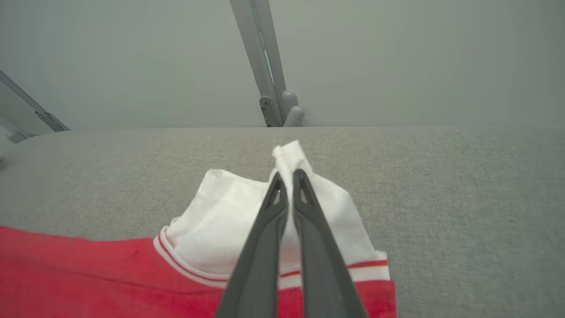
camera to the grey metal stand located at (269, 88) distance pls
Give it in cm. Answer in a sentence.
From where the picture was taken, the grey metal stand located at (269, 88) is about 56.5 centimetres away.
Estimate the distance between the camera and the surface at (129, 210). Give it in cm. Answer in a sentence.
From the lens, the surface at (129, 210) is about 23.7 centimetres away.
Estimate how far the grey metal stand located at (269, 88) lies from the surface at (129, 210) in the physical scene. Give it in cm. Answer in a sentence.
A string stretched from the surface at (129, 210) to the grey metal stand located at (269, 88) would measure 42.6 centimetres.
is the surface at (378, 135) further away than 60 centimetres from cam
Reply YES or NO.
NO
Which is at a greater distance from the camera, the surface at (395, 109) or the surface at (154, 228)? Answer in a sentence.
Between the surface at (395, 109) and the surface at (154, 228), the object deeper in the scene is the surface at (395, 109).
